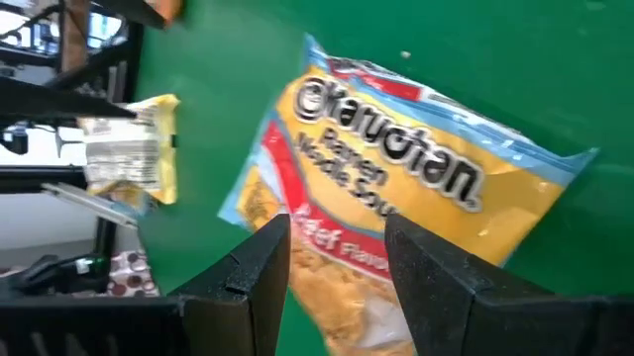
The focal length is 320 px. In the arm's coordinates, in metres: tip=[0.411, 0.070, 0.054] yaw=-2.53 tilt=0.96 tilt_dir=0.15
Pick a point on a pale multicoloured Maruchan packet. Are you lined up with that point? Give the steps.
Pale multicoloured Maruchan packet: pixel (416, 188)
Spot straight below the gripper: (426, 223)
Offset right in the image ≈ 0.006 m, after correcting for the viewing angle (in raw pixels, the point is left of the landing spot)
Offset up in the image ≈ 0.015 m
Image right, in the arm's axes = (cos(yaw), sin(yaw)) = (cos(-2.53), sin(-2.53)) = (-0.819, -0.574)
Image up, in the arm's axes = (-sin(yaw), cos(yaw)) = (0.574, -0.819)
Move = offset right × image right + offset up × image up = 0.006 × (-0.819, -0.574) + 0.015 × (0.574, -0.819) = (0.004, -0.016) m
Goal = tip + move = (0.411, 0.070) + (0.004, -0.016) = (0.415, 0.054) m
Length of the move = √(0.004² + (-0.016)²) = 0.016 m
Lined up (within 0.02 m)? 0.016 < 0.02, so yes
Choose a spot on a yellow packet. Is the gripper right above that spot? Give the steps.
Yellow packet: pixel (134, 148)
Spot straight below the gripper: (426, 223)
Offset right in the image ≈ -0.307 m
Offset up in the image ≈ 0.054 m
Image right, in the arm's axes = (cos(yaw), sin(yaw)) = (cos(-2.53), sin(-2.53)) = (-0.819, -0.574)
Image up, in the arm's axes = (-sin(yaw), cos(yaw)) = (0.574, -0.819)
Move = offset right × image right + offset up × image up = -0.307 × (-0.819, -0.574) + 0.054 × (0.574, -0.819) = (0.282, 0.132) m
Goal = tip + move = (0.411, 0.070) + (0.282, 0.132) = (0.693, 0.202) m
Length of the move = √(0.282² + 0.132²) = 0.311 m
Lined up (within 0.02 m)? 0.311 ≥ 0.02, so no
